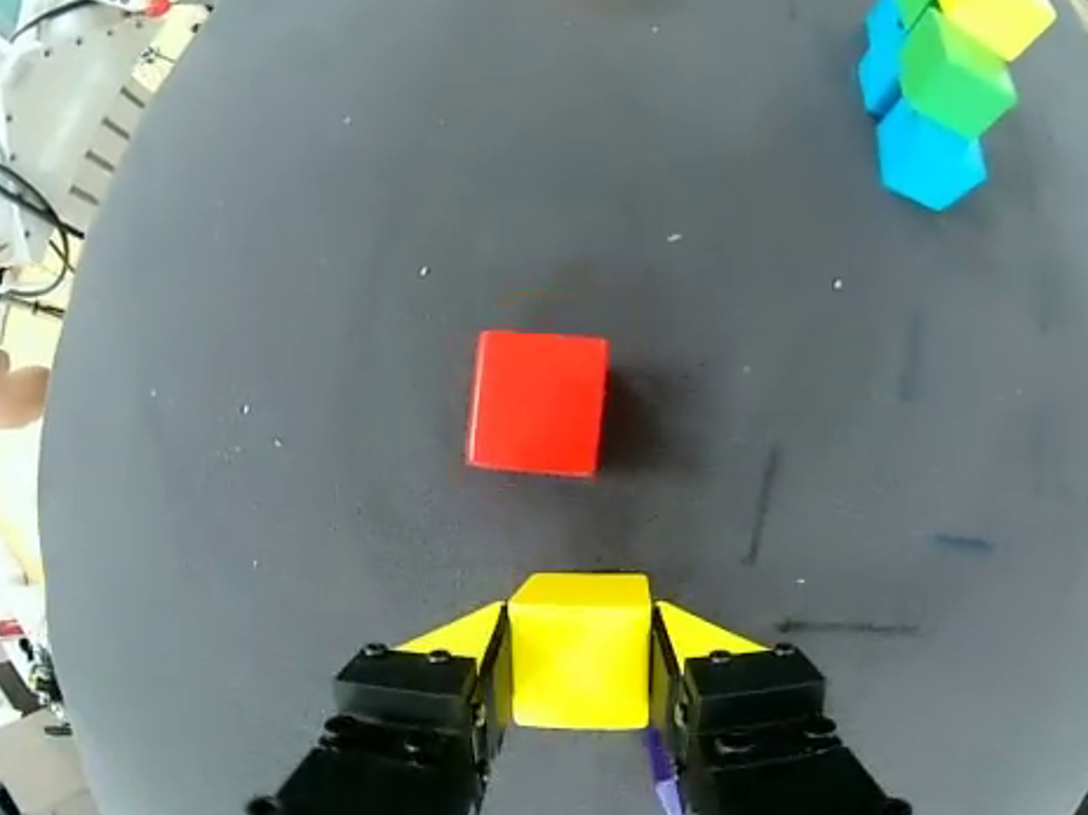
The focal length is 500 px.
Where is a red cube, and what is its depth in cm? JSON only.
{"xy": [539, 381], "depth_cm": 11.0}
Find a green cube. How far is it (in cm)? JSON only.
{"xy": [955, 83], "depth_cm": 9.3}
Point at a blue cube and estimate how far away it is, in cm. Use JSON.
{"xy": [929, 165], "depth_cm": 12.5}
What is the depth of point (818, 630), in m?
0.137
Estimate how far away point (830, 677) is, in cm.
13.7
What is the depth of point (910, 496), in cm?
13.8
